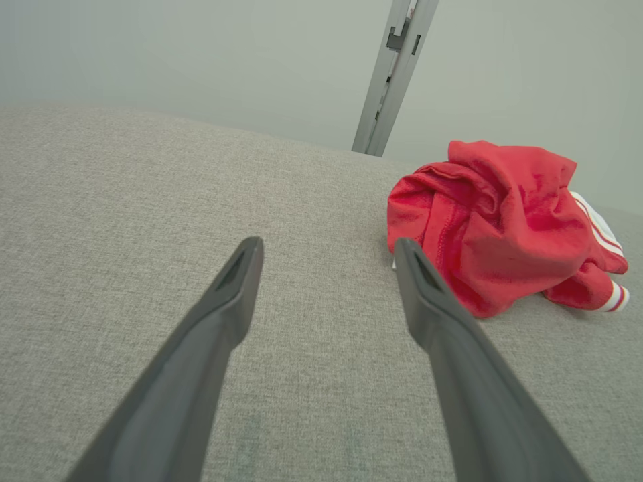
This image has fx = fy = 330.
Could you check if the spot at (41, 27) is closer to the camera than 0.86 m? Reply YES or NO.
YES

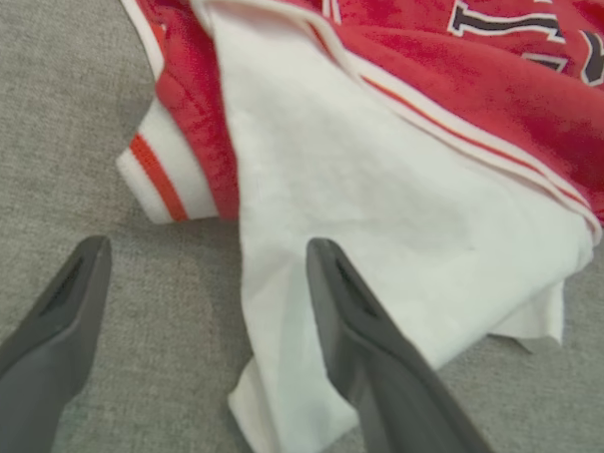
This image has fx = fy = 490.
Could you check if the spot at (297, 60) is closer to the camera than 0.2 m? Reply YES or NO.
YES

